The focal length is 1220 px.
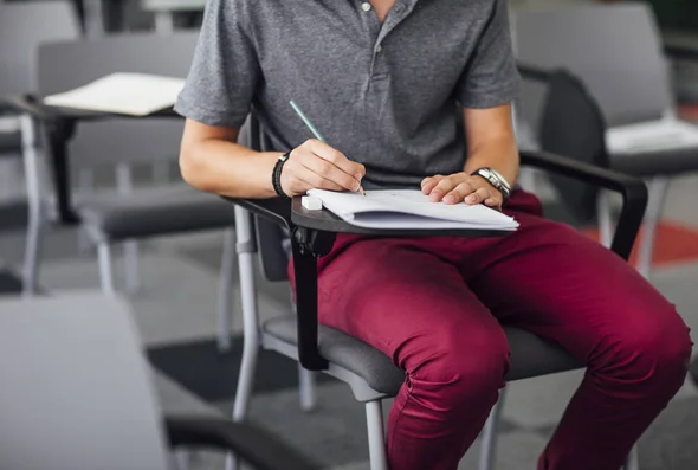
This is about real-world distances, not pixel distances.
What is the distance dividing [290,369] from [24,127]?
2.93 feet

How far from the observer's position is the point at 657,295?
1.73 metres

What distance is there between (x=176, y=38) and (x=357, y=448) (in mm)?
1082

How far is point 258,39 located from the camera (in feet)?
6.04

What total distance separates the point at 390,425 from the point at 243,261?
473 mm

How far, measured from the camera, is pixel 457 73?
1.92 m

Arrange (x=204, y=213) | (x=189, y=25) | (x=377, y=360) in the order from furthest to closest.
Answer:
(x=189, y=25) → (x=204, y=213) → (x=377, y=360)

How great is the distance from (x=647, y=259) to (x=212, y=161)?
1.90 meters

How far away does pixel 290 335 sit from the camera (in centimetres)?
184

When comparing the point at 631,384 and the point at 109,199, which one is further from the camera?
the point at 109,199

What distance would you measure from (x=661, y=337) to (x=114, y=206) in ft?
4.55

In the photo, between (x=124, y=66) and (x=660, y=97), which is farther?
(x=660, y=97)

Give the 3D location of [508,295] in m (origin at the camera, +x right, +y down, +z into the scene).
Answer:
(0.23, 0.09, 1.78)

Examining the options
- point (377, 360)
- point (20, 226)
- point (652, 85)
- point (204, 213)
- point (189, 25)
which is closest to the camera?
point (377, 360)

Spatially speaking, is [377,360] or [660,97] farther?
[660,97]

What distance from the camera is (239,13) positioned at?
1816mm

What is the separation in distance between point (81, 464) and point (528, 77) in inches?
95.4

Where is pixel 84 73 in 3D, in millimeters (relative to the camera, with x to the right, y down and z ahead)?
(-607, -369, 2796)

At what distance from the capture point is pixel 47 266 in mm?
3879

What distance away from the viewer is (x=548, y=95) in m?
3.12

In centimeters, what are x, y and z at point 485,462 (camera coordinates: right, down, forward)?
(24, 40, 217)

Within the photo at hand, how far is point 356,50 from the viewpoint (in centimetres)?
184

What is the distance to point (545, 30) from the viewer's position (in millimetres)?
3415
